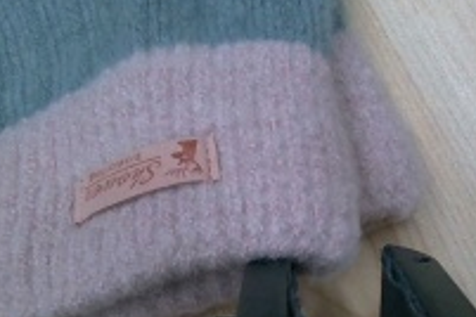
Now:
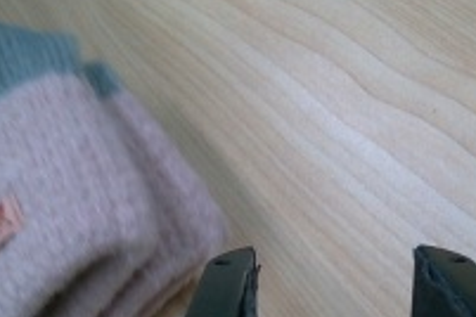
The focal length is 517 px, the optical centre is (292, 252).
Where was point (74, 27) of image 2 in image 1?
out of view
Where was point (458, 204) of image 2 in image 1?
out of view
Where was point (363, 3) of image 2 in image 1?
out of view
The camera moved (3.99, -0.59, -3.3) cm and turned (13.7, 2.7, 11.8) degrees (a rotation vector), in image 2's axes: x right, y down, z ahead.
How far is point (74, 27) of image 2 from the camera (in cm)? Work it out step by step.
Match in image 1: out of view, so can't triangulate
Depth ≈ 23.0 cm
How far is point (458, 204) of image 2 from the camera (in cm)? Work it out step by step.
Match in image 1: out of view, so can't triangulate
Depth ≈ 17.1 cm
